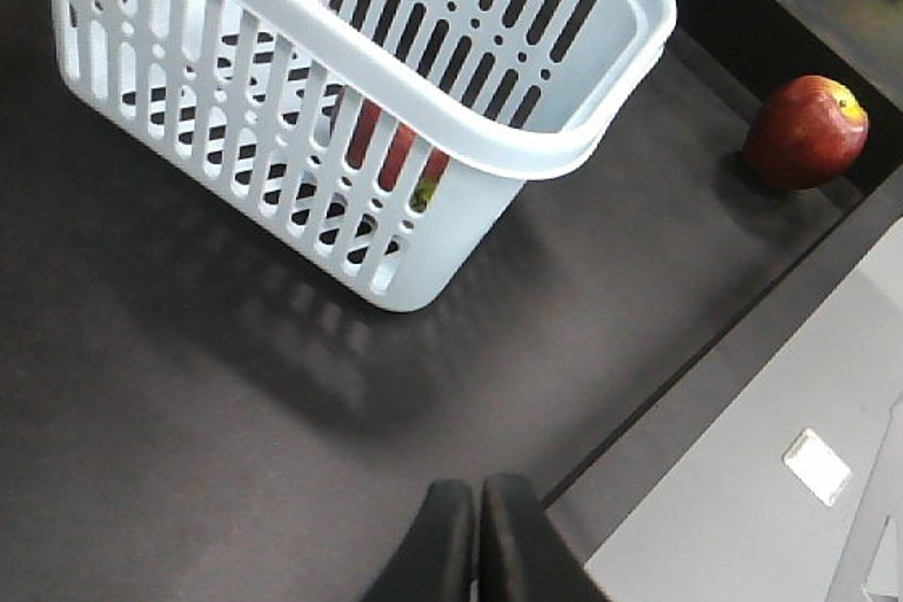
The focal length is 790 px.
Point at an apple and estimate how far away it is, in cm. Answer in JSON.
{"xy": [810, 129], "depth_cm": 56.2}
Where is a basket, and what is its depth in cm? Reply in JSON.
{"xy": [417, 92], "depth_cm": 27.9}
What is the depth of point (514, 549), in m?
0.092
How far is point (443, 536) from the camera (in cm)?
9.5
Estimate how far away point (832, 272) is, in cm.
46.8
